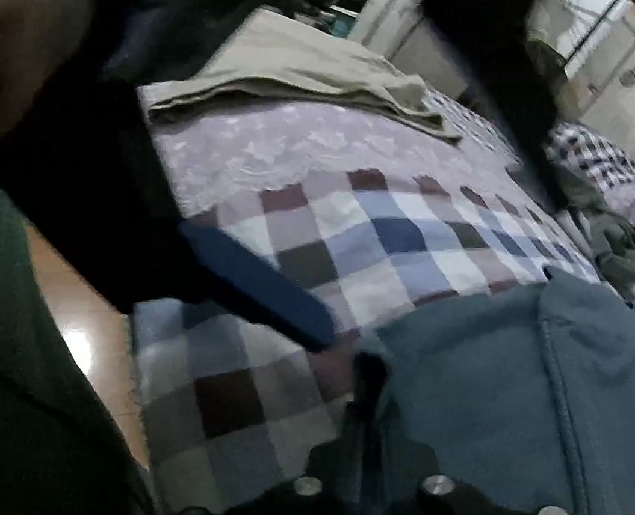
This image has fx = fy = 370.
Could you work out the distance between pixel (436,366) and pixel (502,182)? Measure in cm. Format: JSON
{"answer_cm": 25.2}
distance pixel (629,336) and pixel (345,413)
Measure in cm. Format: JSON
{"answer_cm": 18.4}
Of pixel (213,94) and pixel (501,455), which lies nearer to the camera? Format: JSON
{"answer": "pixel (501,455)"}
